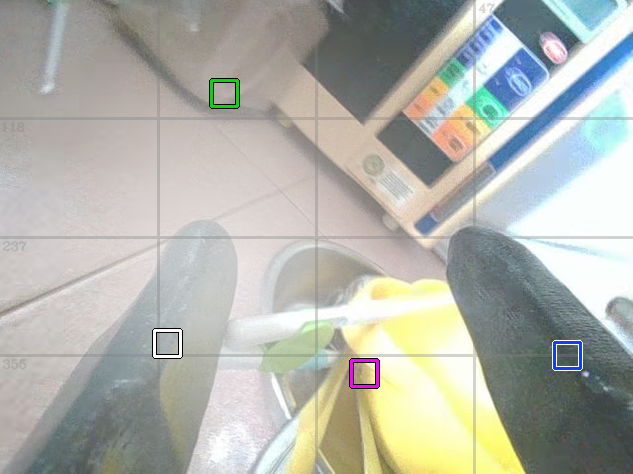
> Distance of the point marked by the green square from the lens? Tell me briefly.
Around 30.1 centimetres.
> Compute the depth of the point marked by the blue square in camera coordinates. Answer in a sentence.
It's roughly 6.1 centimetres from the lens.
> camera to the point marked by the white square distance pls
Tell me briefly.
Around 6.0 centimetres.
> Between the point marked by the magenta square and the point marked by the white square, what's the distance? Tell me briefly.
About 12.2 centimetres.
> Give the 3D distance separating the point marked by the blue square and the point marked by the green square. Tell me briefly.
Roughly 29.4 centimetres in a straight line.
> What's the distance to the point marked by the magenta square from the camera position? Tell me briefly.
Maybe 16.7 centimetres.
